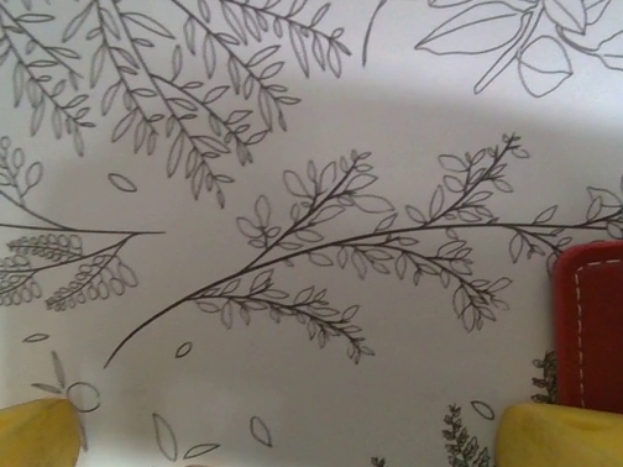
Point (260,171) is how far from the camera? Measure in cm. Reply in plain English.
The camera is 8.8 cm from point (260,171).
Point (461,353) is how far from the camera? Measure in cm. Reply in plain English.
The camera is 9.0 cm from point (461,353).
Point (298,231) is how far from the camera? Measure in cm. Reply in plain English.
The camera is 8.9 cm from point (298,231).
